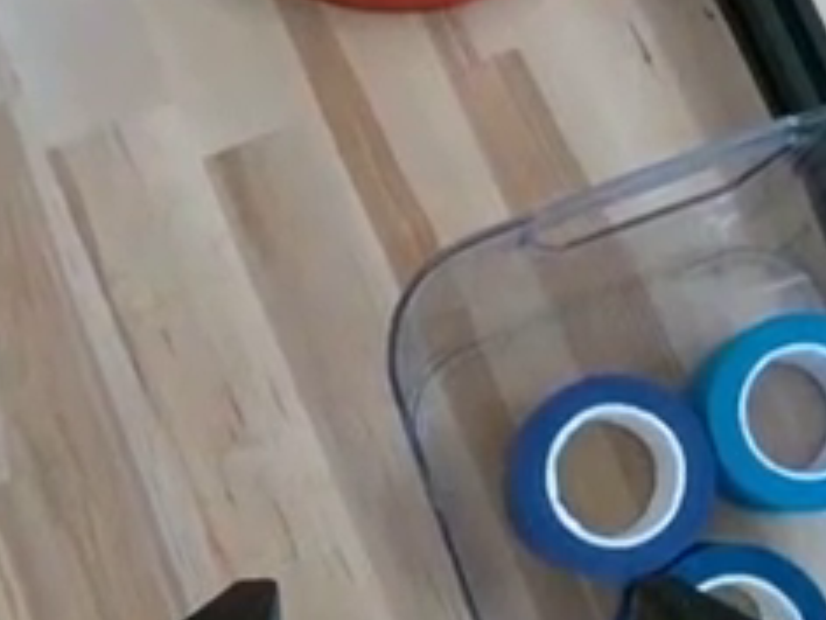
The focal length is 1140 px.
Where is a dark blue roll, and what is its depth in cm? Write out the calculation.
Position in the image: (628, 404)
Endpoints: (518, 431), (706, 525)
Size in the image = √((706 - 518)² + (525 - 431)²) = 210 px
Real size ≈ 6.3 cm
Distance from the camera = focal length × real size / size in the image = 1140 × 6.3 / 210 = 34.2 cm
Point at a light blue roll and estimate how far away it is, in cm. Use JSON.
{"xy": [813, 341], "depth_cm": 34.8}
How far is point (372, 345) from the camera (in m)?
0.37
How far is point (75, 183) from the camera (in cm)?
37.4
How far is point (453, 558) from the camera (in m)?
0.37
